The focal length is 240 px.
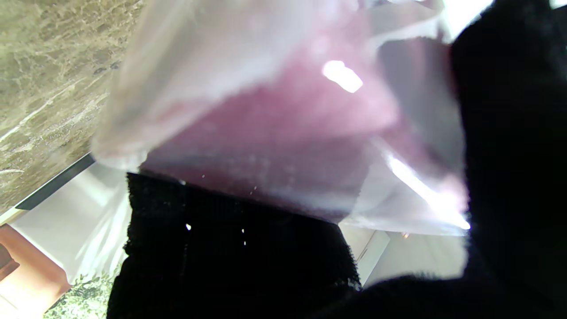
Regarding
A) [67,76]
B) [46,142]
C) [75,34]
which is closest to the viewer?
[75,34]

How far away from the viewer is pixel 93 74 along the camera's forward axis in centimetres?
22.1

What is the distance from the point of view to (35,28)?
0.14 metres

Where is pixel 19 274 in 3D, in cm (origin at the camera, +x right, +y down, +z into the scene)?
(-43.6, 19.9, 40.3)

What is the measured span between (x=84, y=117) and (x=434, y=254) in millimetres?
977

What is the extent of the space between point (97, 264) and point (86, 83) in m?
0.39

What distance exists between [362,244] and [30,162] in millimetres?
704

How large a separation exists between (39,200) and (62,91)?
1.097 feet

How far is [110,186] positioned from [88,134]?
0.19 metres

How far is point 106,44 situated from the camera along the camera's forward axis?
196mm

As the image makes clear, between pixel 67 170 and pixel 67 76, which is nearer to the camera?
pixel 67 76

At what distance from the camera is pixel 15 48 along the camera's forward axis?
14.4 cm

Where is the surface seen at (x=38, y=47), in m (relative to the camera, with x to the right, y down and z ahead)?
(-0.155, -0.073, 0.155)

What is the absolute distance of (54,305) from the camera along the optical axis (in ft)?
1.37

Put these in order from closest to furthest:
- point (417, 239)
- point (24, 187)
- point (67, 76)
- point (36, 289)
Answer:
point (67, 76) < point (24, 187) < point (36, 289) < point (417, 239)

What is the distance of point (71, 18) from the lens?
0.502ft

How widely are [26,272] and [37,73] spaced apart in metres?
0.43

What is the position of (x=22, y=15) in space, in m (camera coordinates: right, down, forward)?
(-0.141, -0.080, 0.131)

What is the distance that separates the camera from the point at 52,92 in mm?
203

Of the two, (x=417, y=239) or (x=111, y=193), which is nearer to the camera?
(x=111, y=193)

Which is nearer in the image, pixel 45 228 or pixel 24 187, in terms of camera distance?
pixel 24 187

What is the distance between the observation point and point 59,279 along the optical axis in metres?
0.42

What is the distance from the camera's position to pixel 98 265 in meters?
0.45
